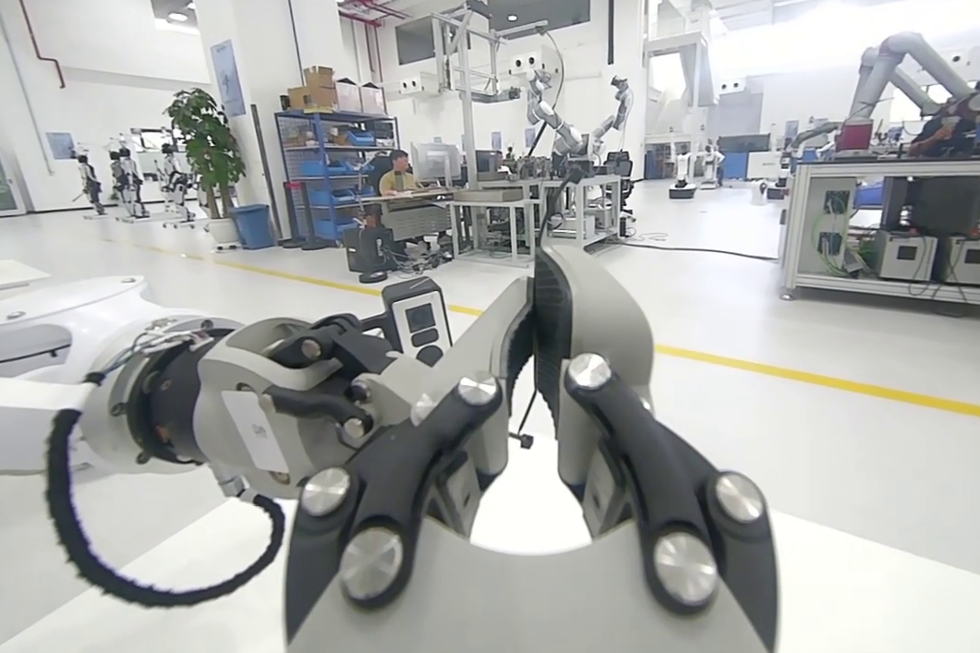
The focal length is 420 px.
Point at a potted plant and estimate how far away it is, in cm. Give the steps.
Position in the image: (211, 147)
Edges: (194, 171), (240, 155)
Apparent size = sqrt((240 - 194)**2 + (171 - 155)**2) = 49 px
Real size ~ 47.5 cm
Distance = focal length * real size / apparent size = 420 * 47.5 / 49 = 407.1 cm
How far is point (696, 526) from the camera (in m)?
0.063
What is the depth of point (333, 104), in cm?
406.7
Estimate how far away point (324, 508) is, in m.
0.065
